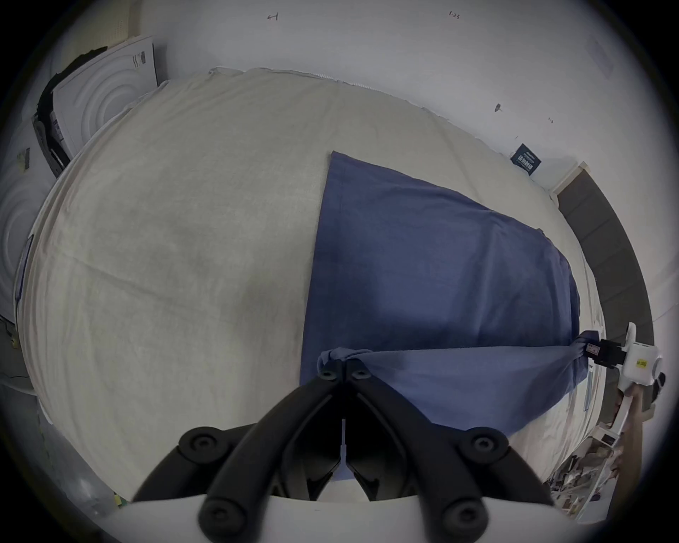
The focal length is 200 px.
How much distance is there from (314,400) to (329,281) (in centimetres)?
10.7

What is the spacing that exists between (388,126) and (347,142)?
0.153 m

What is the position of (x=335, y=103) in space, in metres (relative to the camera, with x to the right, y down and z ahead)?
(-0.010, -0.370, 0.339)

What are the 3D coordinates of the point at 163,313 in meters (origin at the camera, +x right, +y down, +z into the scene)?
(-0.147, 0.035, 0.124)

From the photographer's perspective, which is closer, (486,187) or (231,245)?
(231,245)

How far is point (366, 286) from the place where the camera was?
0.561 ft

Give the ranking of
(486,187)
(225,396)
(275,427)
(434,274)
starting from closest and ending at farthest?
(275,427) → (225,396) → (434,274) → (486,187)

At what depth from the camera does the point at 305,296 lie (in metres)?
0.157

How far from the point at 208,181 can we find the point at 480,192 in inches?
17.23

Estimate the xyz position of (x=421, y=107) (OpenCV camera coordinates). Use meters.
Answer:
(0.290, -0.584, 0.516)

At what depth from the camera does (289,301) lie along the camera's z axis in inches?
6.01

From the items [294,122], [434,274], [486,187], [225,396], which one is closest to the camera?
[225,396]

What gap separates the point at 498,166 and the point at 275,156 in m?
0.651

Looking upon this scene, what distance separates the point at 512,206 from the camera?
1.089ft

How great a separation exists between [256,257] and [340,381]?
12.2cm

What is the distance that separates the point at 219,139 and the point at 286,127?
0.103 meters

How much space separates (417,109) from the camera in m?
0.477

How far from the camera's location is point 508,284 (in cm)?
21.8

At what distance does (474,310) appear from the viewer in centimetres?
18.5

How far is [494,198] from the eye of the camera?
0.313 metres

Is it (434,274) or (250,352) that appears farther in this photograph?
(434,274)

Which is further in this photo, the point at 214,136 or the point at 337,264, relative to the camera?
the point at 214,136

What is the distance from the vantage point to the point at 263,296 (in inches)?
5.91
